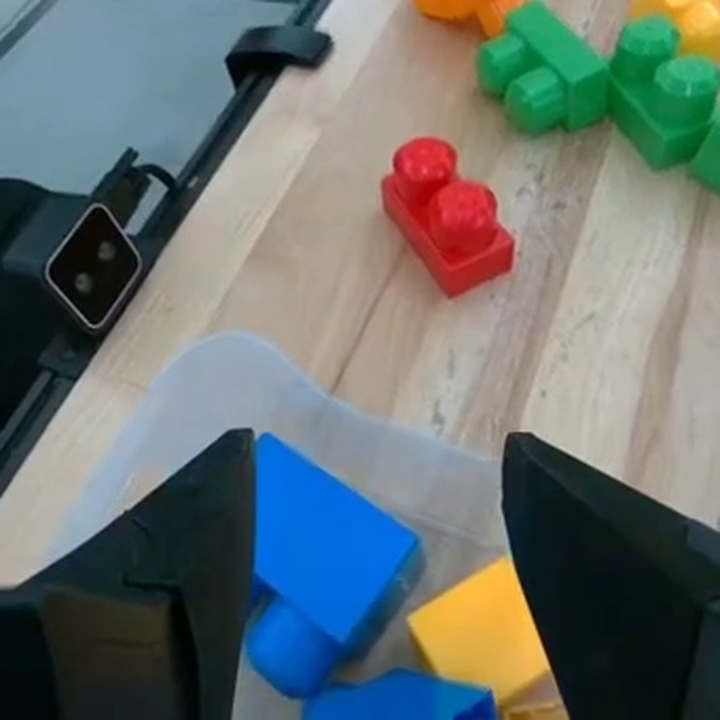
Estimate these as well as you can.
estimated width of the green brick at (541, 66):
2.4 inches
the green brick at (541, 66) vs the blue brick at (405, 691) nearer:
the blue brick
dist the green brick at (541, 66) to the blue brick at (405, 691):
10.8 inches
